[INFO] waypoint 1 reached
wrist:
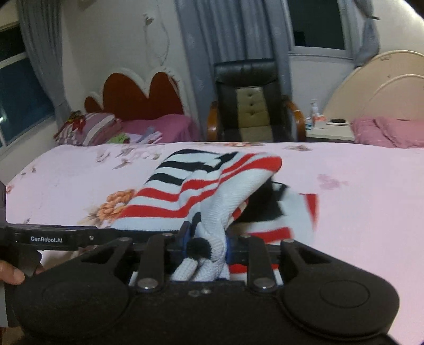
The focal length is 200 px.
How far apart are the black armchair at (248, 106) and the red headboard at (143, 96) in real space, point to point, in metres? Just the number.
1.01
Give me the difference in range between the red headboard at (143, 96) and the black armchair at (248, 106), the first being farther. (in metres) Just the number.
0.44
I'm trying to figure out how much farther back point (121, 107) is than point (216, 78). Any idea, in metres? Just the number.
0.60
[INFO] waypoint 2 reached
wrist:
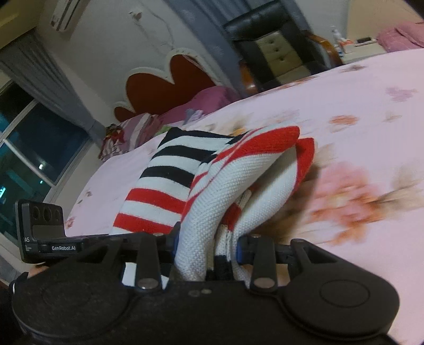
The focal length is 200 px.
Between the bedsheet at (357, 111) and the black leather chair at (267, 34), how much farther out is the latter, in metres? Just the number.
0.71
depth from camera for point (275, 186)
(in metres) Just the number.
0.13
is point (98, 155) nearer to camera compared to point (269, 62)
no
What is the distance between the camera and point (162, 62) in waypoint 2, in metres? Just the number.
1.49
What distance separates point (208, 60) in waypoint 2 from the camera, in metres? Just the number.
1.38
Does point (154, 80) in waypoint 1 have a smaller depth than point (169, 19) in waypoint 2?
no
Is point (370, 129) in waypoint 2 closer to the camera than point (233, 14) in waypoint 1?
yes
